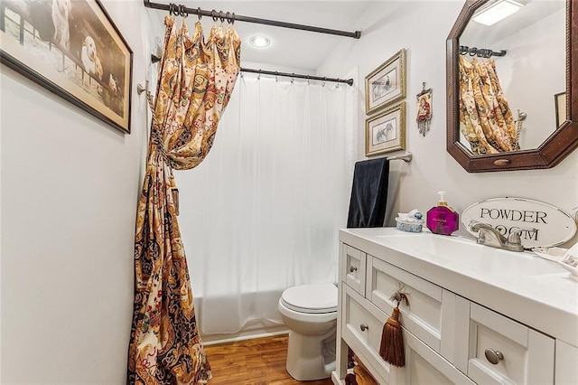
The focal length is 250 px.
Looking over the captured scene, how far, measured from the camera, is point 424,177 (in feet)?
4.39

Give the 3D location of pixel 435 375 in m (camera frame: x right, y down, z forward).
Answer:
(0.41, 0.51, 0.69)

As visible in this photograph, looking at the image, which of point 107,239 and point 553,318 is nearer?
point 553,318

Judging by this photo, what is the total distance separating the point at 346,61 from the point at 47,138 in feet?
6.87

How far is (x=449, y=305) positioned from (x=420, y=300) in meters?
0.12

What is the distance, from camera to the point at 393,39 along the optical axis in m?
1.56

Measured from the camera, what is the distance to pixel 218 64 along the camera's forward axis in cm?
144

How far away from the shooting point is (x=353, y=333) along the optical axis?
112 centimetres

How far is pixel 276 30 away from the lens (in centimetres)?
198

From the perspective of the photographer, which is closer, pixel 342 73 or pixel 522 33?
pixel 522 33

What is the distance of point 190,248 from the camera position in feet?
6.01

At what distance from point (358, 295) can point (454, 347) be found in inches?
18.7

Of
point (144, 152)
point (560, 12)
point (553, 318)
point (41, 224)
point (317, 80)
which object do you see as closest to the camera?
point (553, 318)

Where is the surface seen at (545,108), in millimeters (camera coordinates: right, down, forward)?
(855, -278, 828)

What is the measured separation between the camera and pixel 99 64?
0.86m

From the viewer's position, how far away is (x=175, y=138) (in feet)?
4.37

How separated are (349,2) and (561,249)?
1.81 meters

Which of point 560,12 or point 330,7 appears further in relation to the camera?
point 330,7

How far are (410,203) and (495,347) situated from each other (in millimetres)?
966

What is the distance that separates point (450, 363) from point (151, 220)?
1.34 meters

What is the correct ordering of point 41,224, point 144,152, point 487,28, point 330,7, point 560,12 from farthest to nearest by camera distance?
point 330,7, point 144,152, point 487,28, point 560,12, point 41,224

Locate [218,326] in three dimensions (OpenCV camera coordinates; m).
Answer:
(-0.53, 1.01, 1.87)

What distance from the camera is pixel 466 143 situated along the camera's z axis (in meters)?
1.09
